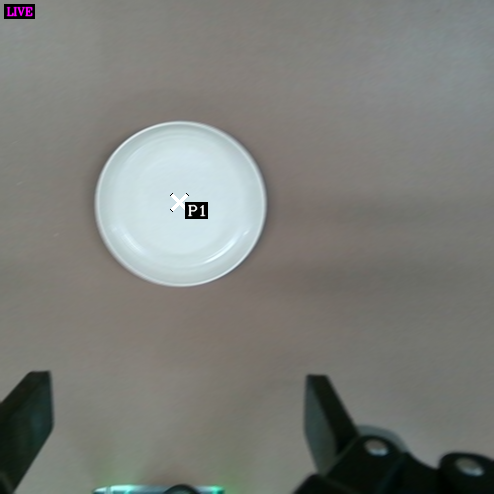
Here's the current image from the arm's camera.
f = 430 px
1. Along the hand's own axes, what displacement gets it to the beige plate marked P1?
You'd move 2.4 centimeters left, 4.7 centimeters up and 36.9 centimeters forward.
